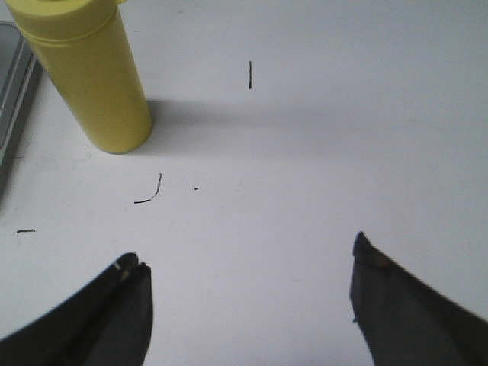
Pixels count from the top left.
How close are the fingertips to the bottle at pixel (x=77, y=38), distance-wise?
I estimate 19.5 centimeters.
